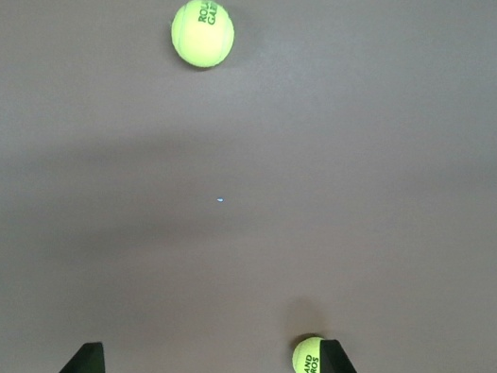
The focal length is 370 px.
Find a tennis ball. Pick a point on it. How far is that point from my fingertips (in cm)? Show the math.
Where the fingertips would meet: at (212, 346), depth ~ 16.4 cm
Tennis ball: at (201, 26), depth ~ 37.4 cm
Forward = object depth - fingertip depth = 37.4 - 16.4 = 21.0 cm
Right of the fingertips ~ -2.5 cm
Down from the fingertips ~ -25.1 cm
Distance = sqrt(forward**2 + right**2 + down**2) = sqrt(21.0**2 + (-2.5)**2 + (-25.1)**2) = 32.8 cm
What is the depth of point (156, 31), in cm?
42.7
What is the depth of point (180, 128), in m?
0.459
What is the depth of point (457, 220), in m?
0.521
